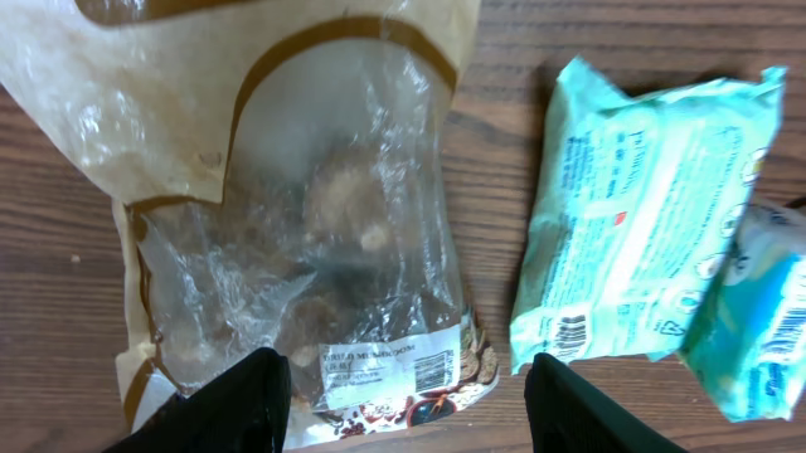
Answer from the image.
* **the label at <409, 365> real-world length:** 48 millimetres
* **estimated depth of the label at <409, 365>:** 141 millimetres
